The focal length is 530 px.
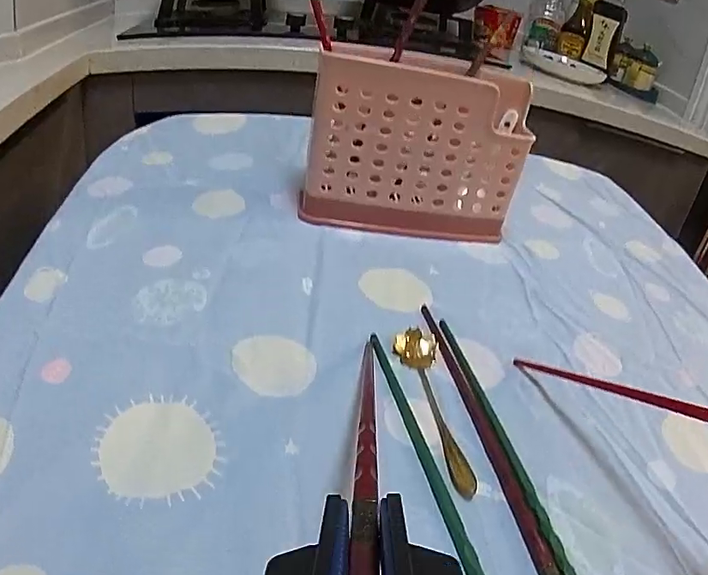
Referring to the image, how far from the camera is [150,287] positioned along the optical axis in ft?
1.137

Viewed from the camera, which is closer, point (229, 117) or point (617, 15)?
point (229, 117)

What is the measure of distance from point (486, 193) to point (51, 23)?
92.6 centimetres

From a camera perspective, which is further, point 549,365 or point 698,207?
point 698,207

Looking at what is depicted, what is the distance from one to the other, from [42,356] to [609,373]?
0.381 m

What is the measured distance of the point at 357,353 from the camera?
0.323 meters

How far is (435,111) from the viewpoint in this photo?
1.291ft

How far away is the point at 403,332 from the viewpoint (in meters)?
0.345

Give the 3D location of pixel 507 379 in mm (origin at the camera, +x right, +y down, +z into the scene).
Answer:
(98, 57, 324)

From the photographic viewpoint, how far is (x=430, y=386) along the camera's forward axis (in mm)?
309

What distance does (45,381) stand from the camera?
26.4cm

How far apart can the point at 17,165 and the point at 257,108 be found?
42.9 cm

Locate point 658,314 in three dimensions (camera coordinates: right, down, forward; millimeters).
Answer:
(279, 16, 427)

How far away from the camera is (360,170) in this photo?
0.423m

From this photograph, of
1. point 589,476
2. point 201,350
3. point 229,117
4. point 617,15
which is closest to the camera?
point 589,476

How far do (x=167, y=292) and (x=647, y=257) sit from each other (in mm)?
485

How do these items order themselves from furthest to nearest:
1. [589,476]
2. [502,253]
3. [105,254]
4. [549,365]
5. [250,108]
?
[250,108] > [502,253] > [105,254] > [549,365] > [589,476]

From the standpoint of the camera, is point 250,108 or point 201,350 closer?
point 201,350

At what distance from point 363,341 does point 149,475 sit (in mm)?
157

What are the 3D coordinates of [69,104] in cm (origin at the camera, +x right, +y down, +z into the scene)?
(-45.5, -31.4, 73.2)

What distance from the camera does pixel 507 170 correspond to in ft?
1.430

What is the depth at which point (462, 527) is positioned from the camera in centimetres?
22.9

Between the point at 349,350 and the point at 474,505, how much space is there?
12.4cm
